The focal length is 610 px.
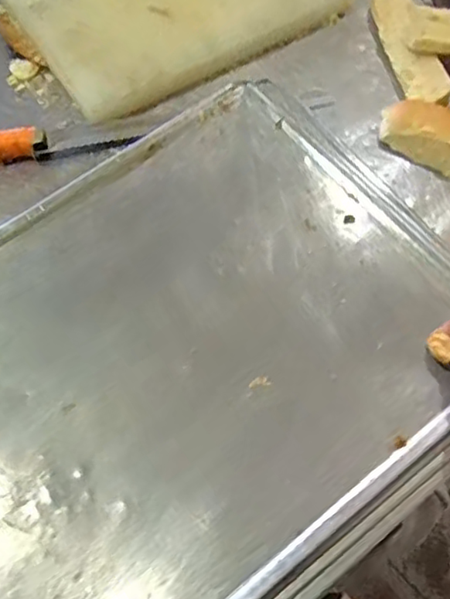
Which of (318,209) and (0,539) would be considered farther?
(318,209)

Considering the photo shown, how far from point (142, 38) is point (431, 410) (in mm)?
440

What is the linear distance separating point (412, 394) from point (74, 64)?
0.437 metres

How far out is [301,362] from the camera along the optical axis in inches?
17.21

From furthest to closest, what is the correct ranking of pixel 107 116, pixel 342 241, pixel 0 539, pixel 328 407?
pixel 107 116 > pixel 342 241 > pixel 328 407 > pixel 0 539

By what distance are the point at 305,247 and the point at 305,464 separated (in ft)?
0.566

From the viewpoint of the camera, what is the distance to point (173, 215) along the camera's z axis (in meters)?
0.492

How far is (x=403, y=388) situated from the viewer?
1.400 ft

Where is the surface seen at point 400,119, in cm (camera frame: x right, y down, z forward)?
(16.1, -16.2, 58.0)

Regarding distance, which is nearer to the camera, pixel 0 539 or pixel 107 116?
pixel 0 539

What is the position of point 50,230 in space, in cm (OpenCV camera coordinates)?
(-13.5, -5.1, 48.4)

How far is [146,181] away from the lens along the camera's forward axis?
19.91 inches

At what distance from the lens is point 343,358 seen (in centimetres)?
43.9

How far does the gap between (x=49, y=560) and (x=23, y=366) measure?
0.138 meters

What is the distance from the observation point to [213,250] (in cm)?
48.1

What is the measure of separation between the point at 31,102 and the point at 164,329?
0.291m

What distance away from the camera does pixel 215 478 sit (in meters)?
0.404

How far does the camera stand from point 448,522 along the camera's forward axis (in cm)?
120.0

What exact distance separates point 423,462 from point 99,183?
32.6cm

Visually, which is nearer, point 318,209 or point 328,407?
point 328,407

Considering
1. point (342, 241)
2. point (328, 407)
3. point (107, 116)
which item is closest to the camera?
point (328, 407)

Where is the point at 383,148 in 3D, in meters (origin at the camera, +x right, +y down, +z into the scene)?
(0.149, -0.138, 0.589)

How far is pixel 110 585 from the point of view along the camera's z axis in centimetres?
37.2
